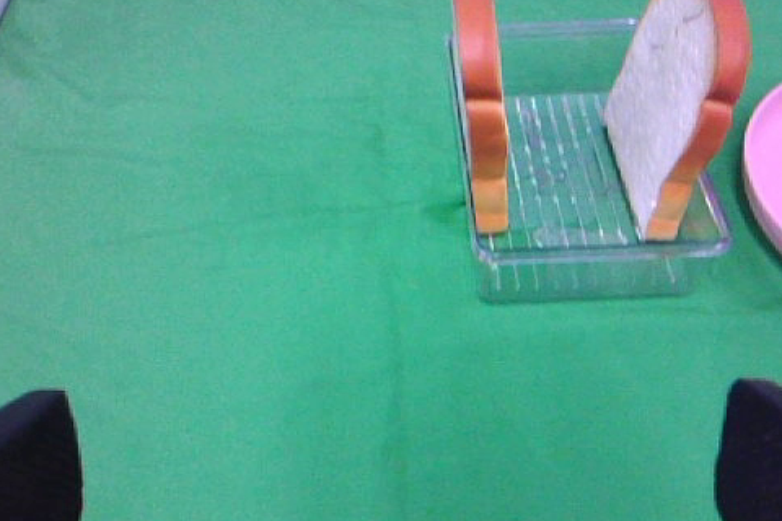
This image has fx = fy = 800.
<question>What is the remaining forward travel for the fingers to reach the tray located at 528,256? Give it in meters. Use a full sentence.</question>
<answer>The tray located at 528,256 lies ahead of the gripper tips, along the gripper axis, by 0.286 m.</answer>
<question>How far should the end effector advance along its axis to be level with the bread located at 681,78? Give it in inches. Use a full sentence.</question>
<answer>To be level with the bread located at 681,78, the gripper must still advance 12.8 in.</answer>
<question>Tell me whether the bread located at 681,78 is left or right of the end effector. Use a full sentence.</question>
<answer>From the hand's current position, the bread located at 681,78 is to the right.</answer>
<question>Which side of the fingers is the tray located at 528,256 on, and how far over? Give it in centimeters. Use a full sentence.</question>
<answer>The left/right gap between the gripper fingers and the tray located at 528,256 measures 7.3 cm right.</answer>
